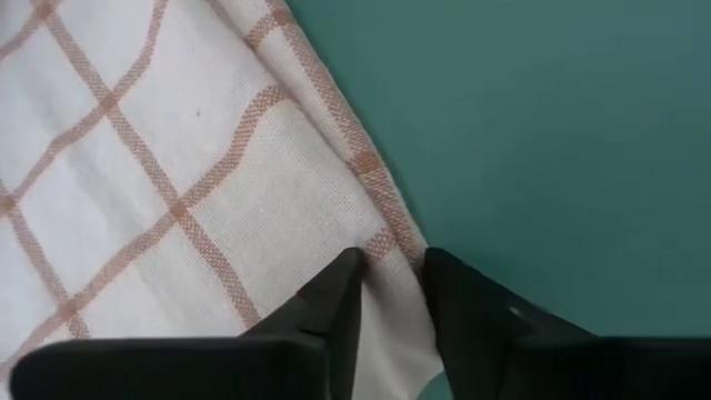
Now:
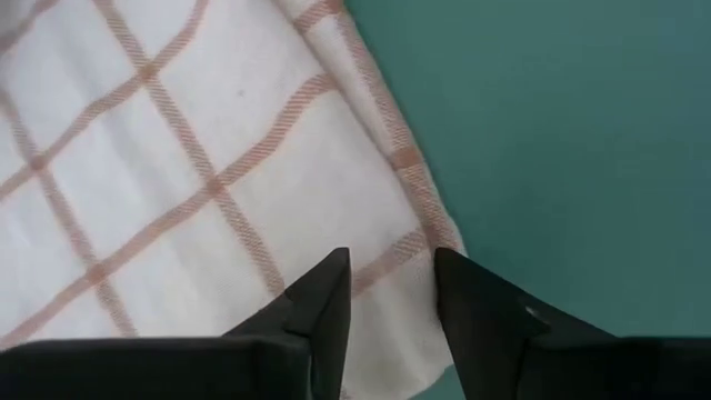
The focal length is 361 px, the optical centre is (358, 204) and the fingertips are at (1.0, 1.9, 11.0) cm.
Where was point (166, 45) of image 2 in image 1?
[124, 74]
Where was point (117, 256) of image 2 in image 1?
[87, 290]
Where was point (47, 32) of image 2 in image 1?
[13, 75]
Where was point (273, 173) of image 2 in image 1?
[234, 191]
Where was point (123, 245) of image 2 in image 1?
[92, 278]
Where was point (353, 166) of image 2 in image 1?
[314, 175]
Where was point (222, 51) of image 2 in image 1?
[177, 74]
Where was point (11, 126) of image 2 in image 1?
out of view
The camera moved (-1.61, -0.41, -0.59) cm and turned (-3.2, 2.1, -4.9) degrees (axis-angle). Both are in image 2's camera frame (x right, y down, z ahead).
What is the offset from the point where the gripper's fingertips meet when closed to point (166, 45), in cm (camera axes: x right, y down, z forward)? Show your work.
In image 1: (124, 74)
Lens distortion: small
Corrected for the turn = (124, 74) rotated by (3.2, -2.1, 4.9) degrees = (112, 26)
Disparity in x = 112 - 166 = -54 px
Pixels from centre = 112 - 358 = -246 px
Depth = (focal length * move right - pixels from centre * move ahead) / disparity = (361 * (-1.61) - (-246) * (-0.59)) / (-54) = (-581.21 - 145.14) / (-54) = -726.35 / (-54) = 13.5 cm
Right of the camera = (x - centre x) * depth / focal length = (166 - 358) * 13.5 / 361 = -7.2 cm
Down from the camera = (y - centre y) * depth / focal length = (45 - 204) * 13.5 / 361 = -5.9 cm
From the fingertips = (right, down, depth) - fingertips = (-7.2, -5.9, 13.5) - (1.0, 1.9, 11.0) = (-8.2, -7.8, 2.5) cm
Would the fingertips close on that exact spot? no
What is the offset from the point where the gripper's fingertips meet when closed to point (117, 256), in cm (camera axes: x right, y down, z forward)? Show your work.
In image 1: (87, 290)
Lens distortion: small
Corrected for the turn = (87, 290) rotated by (3.2, -2.1, 4.9) degrees = (63, 247)
Disparity in x = 63 - 117 = -54 px
Pixels from centre = 63 - 358 = -295 px
Depth = (focal length * move right - pixels from centre * move ahead) / disparity = (361 * (-1.61) - (-295) * (-0.59)) / (-54) = (-581.21 - 174.05) / (-54) = -755.26 / (-54) = 14.0 cm
Right of the camera ≈ -9.5 cm
Down from the camera ≈ 2.0 cm
From the fingertips = (right, down, depth) - fingertips = (-9.5, 2.0, 14.0) - (1.0, 1.9, 11.0) = (-10.5, 0.1, 3.0) cm
Would the fingertips close on that exact spot? no
